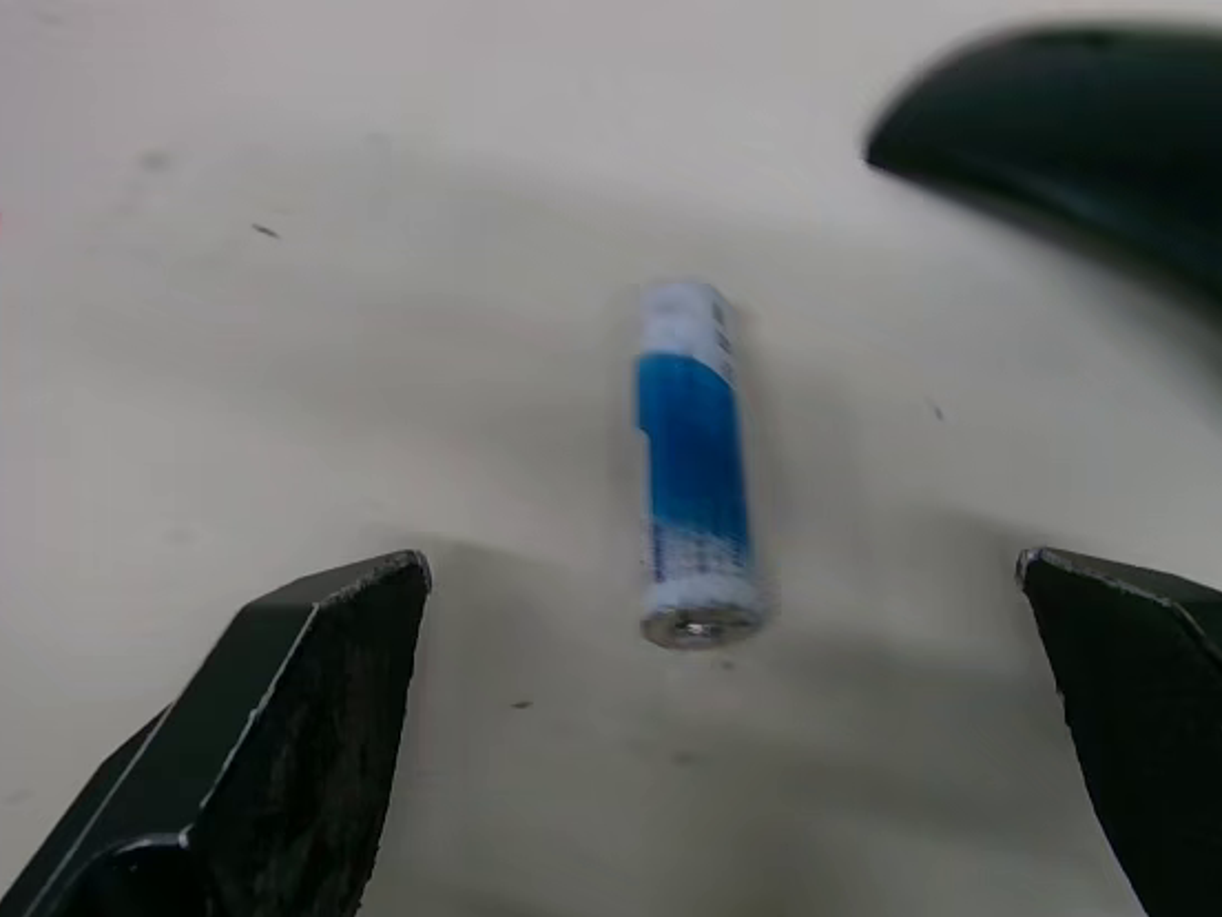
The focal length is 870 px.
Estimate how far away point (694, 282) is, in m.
0.127
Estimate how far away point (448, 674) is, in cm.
10.0
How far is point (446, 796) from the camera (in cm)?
9.2
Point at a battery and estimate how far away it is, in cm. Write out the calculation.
Location: (700, 596)
Opposite edges: (646, 466), (742, 463)
Size in pixels = √((742 − 646)² + (466 − 463)²) = 96 px
Physical size ≈ 1.1 cm
Distance = focal length × physical size / size in pixels = 870 × 1.1 / 96 = 10.0 cm
